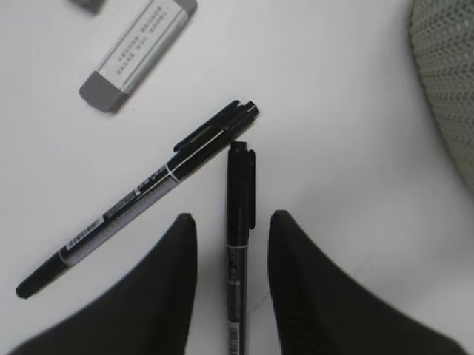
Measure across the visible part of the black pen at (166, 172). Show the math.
True size ≈ 14.1 cm
Opposite edges: (17, 293), (253, 103)
Size in pixels = √((253 − 17)² + (293 − 103)²) = 303 px
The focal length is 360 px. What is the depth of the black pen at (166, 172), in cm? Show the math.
Distance from the camera = focal length × true size ÷ size in pixels = 360 × 14.1 ÷ 303 = 16.8 cm
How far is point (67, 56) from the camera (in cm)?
16.6
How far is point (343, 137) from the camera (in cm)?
18.0
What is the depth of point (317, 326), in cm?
6.5
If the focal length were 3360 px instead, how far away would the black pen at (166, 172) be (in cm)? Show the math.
Distance from the camera = focal length × true size ÷ size in pixels = 3360 × 14.1 ÷ 303 = 156.4 cm
